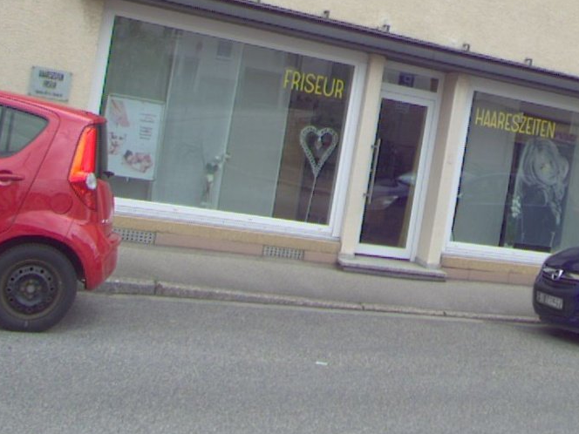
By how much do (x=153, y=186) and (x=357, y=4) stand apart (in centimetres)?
316

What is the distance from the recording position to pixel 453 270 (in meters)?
11.0

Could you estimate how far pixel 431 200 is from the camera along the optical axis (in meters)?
11.0

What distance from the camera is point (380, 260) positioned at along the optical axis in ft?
36.3

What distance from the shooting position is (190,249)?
398 inches

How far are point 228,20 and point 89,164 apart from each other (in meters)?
3.77

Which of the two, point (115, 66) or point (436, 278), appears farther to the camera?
point (436, 278)

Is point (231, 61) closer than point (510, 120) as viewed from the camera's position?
Yes

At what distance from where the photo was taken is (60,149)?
6281mm

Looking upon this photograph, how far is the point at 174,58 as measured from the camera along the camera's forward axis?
1020 cm

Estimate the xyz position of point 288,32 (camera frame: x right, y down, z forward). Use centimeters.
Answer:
(0, -203, 981)

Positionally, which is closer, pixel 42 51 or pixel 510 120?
pixel 42 51

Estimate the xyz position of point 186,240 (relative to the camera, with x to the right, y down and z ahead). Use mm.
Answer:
(-1136, 253, 10093)

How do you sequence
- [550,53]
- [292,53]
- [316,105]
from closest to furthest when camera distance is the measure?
[292,53] < [550,53] < [316,105]

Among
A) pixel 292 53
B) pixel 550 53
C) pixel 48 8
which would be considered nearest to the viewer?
pixel 48 8

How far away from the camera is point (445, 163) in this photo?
10.8 meters

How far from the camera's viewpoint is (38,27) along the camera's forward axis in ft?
30.9

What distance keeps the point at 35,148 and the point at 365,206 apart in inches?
185

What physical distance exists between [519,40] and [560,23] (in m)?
0.67

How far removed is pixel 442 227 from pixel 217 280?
130 inches

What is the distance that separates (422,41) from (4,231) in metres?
6.03

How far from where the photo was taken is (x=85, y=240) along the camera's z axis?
624cm

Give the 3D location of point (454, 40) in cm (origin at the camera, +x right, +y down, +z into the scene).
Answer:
(208, -214, 1060)
